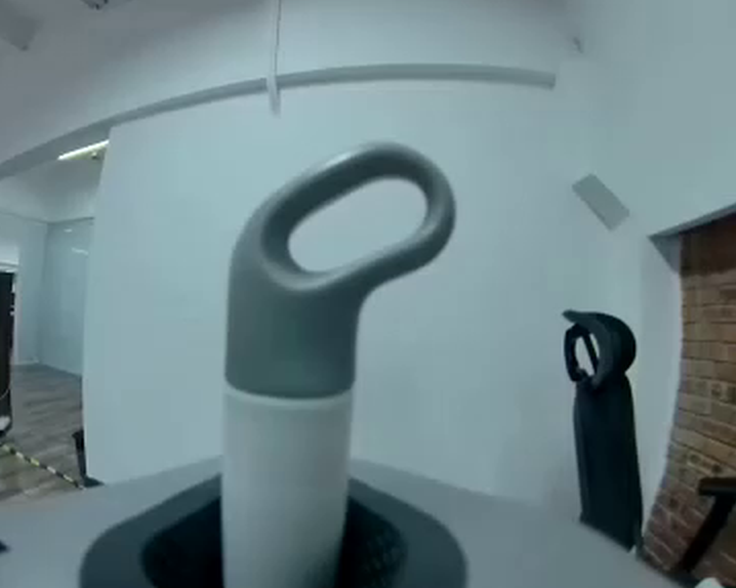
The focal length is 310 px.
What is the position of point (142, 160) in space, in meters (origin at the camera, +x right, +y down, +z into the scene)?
(-1.105, -0.697, 1.218)

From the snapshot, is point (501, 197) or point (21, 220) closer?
point (501, 197)

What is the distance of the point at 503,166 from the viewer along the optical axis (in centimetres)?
117.7

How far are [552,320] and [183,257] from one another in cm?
150.7

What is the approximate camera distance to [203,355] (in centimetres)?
114.6

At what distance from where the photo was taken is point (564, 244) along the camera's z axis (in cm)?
115.1

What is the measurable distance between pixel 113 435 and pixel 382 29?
2348 millimetres

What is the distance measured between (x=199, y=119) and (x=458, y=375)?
159.7 centimetres

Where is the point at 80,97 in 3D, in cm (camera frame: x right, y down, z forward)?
(-171.6, -128.9, 120.6)

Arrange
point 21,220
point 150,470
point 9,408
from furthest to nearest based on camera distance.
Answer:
point 21,220
point 9,408
point 150,470

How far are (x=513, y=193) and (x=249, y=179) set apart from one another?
3.488ft

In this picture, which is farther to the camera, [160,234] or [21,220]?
[21,220]

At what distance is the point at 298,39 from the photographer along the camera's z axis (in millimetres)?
1185

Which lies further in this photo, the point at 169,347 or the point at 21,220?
the point at 21,220

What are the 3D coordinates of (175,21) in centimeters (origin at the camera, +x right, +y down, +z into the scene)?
(-101.9, -163.8, 122.3)

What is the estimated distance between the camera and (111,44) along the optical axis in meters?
1.23

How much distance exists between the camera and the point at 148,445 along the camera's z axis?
1119mm

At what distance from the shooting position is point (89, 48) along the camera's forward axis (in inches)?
48.68

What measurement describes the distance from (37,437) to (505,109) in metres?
3.55

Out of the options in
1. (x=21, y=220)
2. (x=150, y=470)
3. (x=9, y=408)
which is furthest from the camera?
(x=21, y=220)

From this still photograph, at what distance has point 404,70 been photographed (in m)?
1.19

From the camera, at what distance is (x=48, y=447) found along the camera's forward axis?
1307mm

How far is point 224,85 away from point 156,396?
4.924 feet
